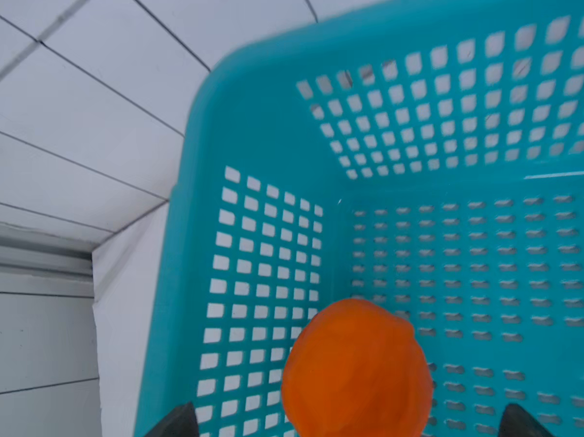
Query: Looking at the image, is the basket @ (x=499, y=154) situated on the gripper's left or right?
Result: right
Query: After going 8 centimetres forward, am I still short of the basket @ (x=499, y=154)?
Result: yes
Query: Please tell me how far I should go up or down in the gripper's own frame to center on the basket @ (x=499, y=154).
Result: up 4.4 centimetres
